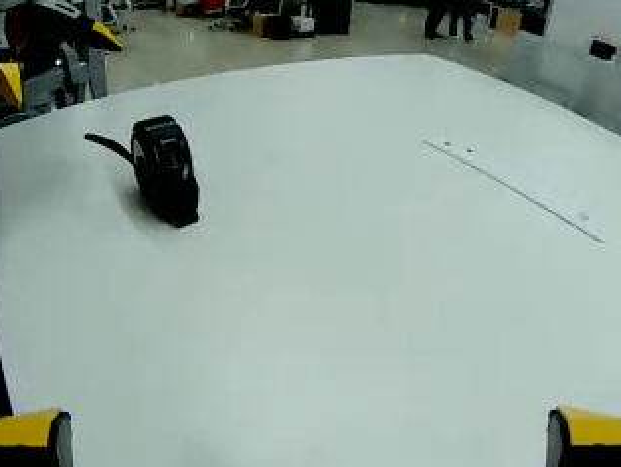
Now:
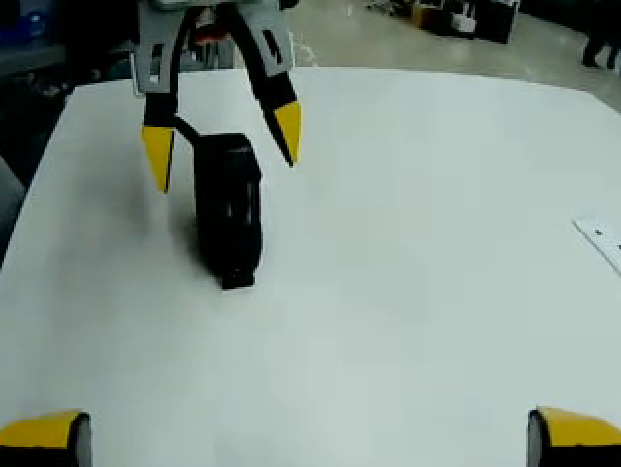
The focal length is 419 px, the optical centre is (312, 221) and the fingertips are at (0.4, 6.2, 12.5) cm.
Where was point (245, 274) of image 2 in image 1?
[190, 214]
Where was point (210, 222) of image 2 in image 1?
[156, 180]
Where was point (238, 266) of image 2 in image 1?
[182, 210]
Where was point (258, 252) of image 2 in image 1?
[196, 198]
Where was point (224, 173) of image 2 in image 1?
[164, 140]
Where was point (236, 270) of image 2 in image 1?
[182, 213]
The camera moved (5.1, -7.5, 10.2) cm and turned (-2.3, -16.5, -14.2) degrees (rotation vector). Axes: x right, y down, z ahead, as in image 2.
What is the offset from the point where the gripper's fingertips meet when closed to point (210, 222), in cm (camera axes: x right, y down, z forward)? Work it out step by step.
Same point in image 1: (156, 180)
Lens distortion: too large to triangulate
Depth by eye ≈ 28.3 cm
Right of the camera = (x − centre x) × depth ÷ focal length = (210 − 312) × 28.3 ÷ 419 = -6.9 cm
Down from the camera = (y − centre y) × depth ÷ focal length = (222 − 221) × 28.3 ÷ 419 = 0.1 cm
Offset = (right, down, depth) − fingertips = (-6.9, 0.1, 28.3) − (0.4, 6.2, 12.5) = (-7.3, -6.1, 15.8) cm
Would closing now pinch that exact spot? no
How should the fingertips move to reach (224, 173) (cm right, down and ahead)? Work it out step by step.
Same point in image 1: (164, 140)
Lens distortion: too large to triangulate
Depth by eye ≈ 27.4 cm
Right of the camera = (x − centre x) × depth ÷ focal length = (224 − 312) × 27.4 ÷ 419 = -5.8 cm
Down from the camera = (y − centre y) × depth ÷ focal length = (173 − 221) × 27.4 ÷ 419 = -3.1 cm
Offset = (right, down, depth) − fingertips = (-5.8, -3.1, 27.4) − (0.4, 6.2, 12.5) = (-6.2, -9.3, 14.9) cm
Would closing now pinch that exact spot? no
